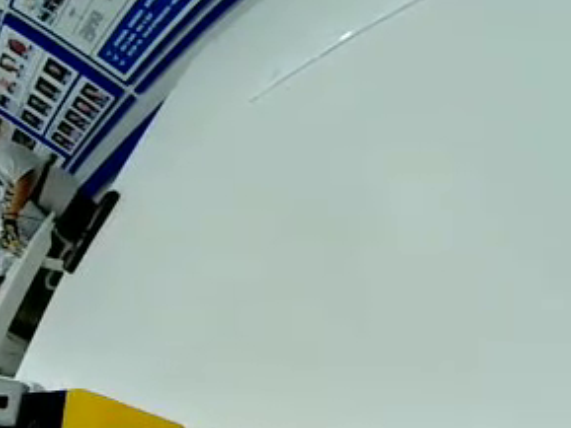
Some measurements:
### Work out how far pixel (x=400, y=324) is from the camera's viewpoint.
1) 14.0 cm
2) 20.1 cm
1

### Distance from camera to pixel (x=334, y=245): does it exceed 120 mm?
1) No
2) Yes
2

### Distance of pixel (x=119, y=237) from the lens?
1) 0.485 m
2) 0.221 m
1

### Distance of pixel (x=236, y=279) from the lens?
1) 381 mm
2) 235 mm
2

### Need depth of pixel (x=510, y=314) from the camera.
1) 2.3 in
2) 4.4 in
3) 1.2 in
2

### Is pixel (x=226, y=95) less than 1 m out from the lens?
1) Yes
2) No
1

